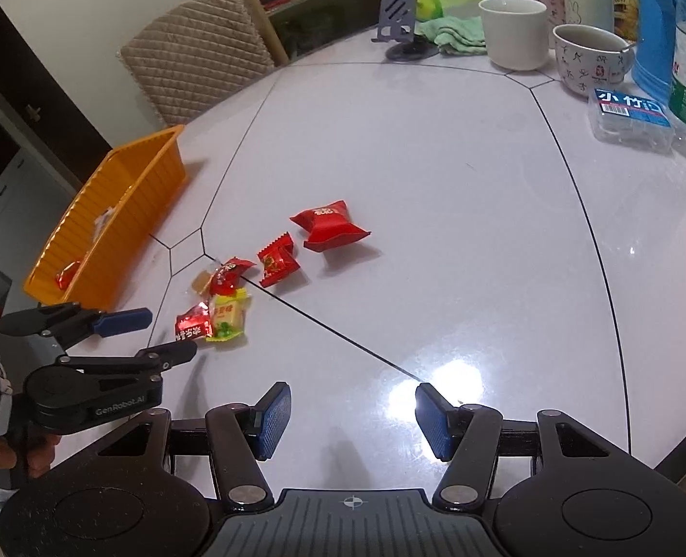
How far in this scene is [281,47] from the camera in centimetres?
88.4

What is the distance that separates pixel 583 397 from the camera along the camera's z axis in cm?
16.8

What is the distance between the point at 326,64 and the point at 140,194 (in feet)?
1.168

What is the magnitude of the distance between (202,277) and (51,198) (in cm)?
300.9

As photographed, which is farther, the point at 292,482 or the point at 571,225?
the point at 571,225

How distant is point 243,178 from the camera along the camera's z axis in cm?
39.5

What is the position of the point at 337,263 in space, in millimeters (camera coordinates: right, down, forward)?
(-4, -12, 280)

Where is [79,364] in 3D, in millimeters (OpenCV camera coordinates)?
(-162, 49, 174)

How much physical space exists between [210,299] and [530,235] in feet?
0.845

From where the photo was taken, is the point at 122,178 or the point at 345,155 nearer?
the point at 345,155

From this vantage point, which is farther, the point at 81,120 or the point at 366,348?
the point at 81,120

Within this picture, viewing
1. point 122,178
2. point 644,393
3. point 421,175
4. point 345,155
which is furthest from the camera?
point 122,178

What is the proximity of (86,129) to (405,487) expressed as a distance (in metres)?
3.228

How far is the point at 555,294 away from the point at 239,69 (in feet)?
3.824

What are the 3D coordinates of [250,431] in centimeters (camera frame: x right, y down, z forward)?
(-2.6, 4.2, 9.2)

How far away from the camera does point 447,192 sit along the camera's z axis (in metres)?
0.283

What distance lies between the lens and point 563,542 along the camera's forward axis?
0.036m

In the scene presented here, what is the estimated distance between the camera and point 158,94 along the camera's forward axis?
38.05 inches

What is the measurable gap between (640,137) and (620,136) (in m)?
0.022

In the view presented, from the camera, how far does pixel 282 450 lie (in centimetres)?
21.3

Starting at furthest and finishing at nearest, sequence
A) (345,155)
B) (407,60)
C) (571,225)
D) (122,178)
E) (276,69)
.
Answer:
(276,69) > (122,178) > (407,60) > (345,155) > (571,225)

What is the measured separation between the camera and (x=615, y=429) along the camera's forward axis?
150mm

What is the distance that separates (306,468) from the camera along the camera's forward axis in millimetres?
201
